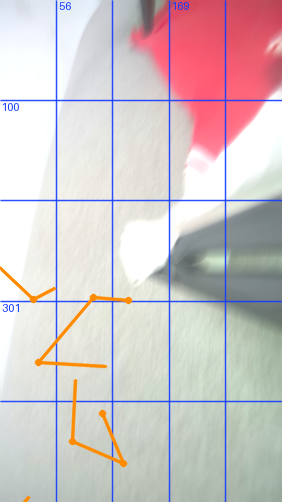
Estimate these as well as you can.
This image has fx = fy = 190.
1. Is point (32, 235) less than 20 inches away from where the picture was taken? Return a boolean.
True
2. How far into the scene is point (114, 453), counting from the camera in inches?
About 5.7 inches.
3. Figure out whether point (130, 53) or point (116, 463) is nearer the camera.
Point (116, 463).
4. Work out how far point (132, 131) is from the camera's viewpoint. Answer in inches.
About 8.3 inches.
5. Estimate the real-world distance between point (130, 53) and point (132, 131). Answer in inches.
About 5.7 inches.
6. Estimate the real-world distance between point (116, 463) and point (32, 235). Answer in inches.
About 11.6 inches.
